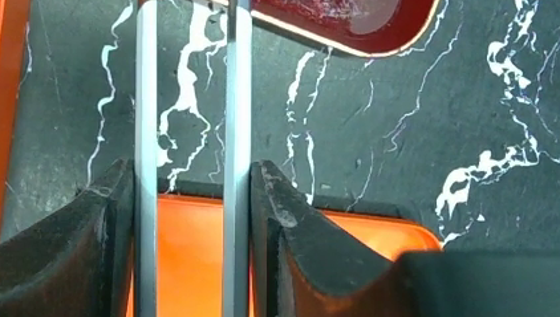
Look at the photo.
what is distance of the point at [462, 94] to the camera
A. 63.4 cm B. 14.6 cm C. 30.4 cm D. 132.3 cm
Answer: C
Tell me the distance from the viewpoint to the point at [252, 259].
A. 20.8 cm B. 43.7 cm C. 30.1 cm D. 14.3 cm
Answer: D
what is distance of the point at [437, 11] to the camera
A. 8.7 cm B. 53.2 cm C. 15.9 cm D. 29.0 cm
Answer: D
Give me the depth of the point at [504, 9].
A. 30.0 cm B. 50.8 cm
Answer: A
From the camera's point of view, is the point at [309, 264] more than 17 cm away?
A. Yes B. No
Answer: B
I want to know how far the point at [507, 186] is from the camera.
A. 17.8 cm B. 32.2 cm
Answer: B
